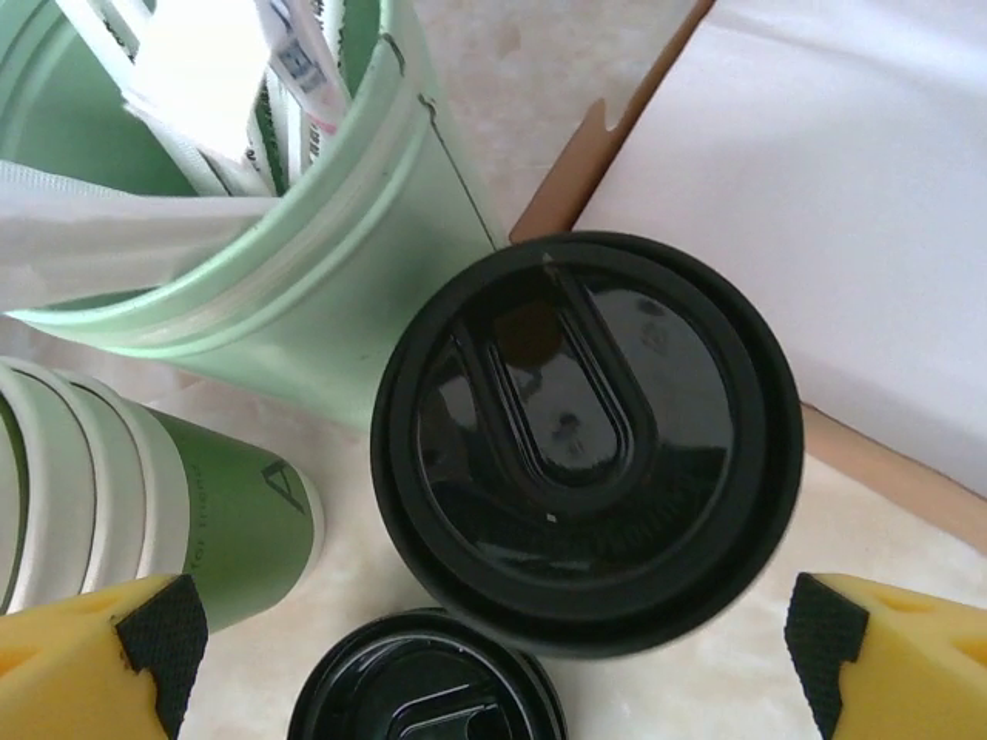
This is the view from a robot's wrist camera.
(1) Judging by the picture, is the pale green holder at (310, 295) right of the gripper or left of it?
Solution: left
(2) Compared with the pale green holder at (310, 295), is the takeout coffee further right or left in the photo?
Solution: right
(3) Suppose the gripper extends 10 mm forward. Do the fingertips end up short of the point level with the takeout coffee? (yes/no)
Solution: yes
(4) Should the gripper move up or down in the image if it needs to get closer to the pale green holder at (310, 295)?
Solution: up
